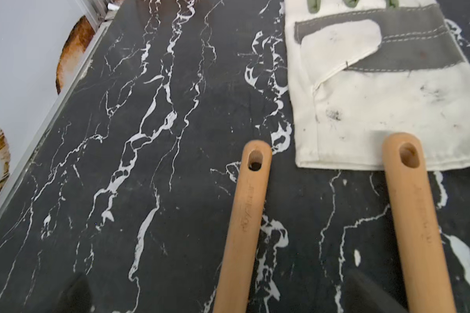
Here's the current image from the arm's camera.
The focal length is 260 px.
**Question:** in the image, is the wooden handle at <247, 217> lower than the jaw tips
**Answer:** No

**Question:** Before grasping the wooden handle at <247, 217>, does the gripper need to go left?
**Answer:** No

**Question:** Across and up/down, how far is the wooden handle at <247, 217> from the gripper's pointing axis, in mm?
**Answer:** Right 18 millimetres, down 26 millimetres

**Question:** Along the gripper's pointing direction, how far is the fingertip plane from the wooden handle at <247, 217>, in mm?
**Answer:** Around 62 millimetres

